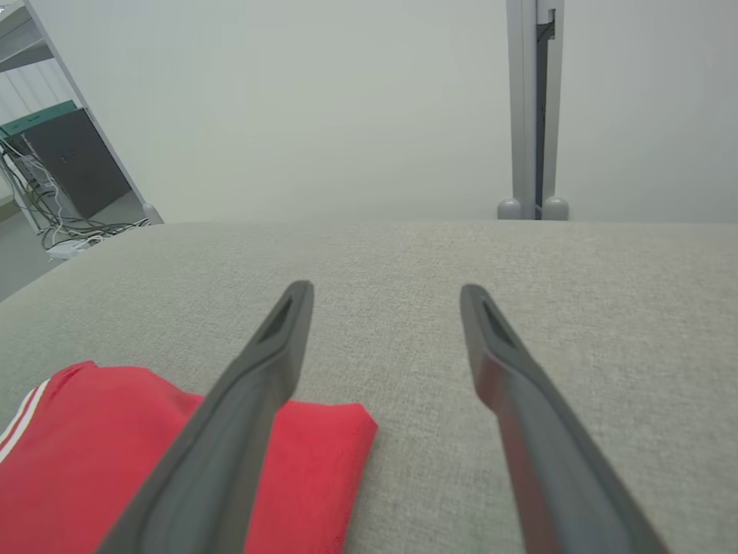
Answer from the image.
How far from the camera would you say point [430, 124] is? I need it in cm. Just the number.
59
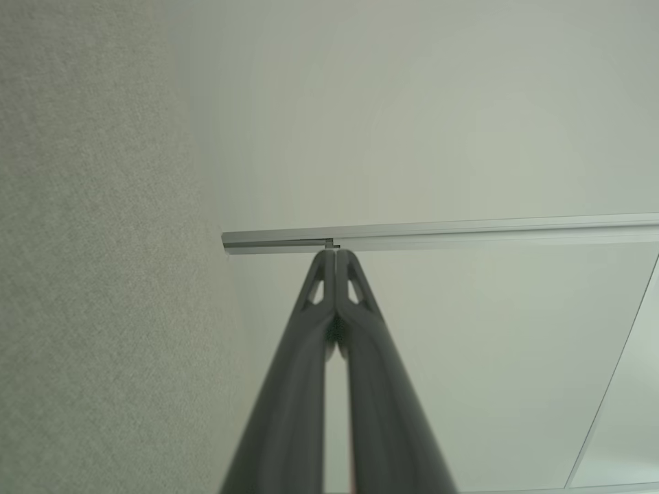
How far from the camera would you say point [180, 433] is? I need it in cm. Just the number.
29
